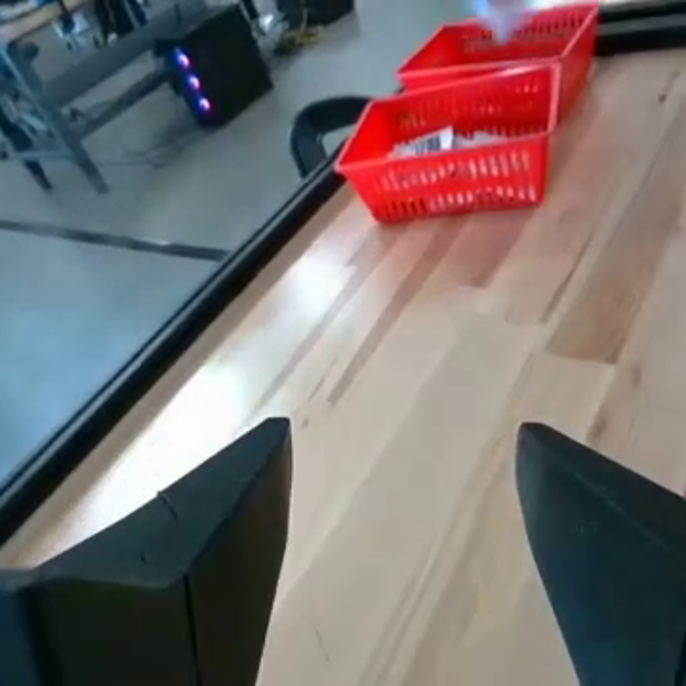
How far past the fingertips, in the pointing direction, is the red basket seen at 488,178? Roughly is fine.

Counting only the direction the gripper points, the red basket seen at 488,178 is ahead of the jaw tips by 34 cm.

Tell me whether the red basket seen at 488,178 sits left of the fingers. (yes/no)

No

